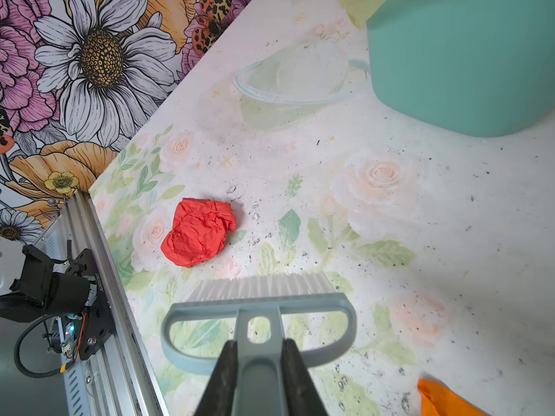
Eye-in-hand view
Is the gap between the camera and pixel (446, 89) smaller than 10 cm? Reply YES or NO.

NO

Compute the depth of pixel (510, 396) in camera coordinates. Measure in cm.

18.5 cm

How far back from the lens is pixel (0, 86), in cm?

41.1 cm

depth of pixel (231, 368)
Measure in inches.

2.7 in

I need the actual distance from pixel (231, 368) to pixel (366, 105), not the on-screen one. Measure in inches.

14.1 in

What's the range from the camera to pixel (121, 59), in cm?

51.7 cm

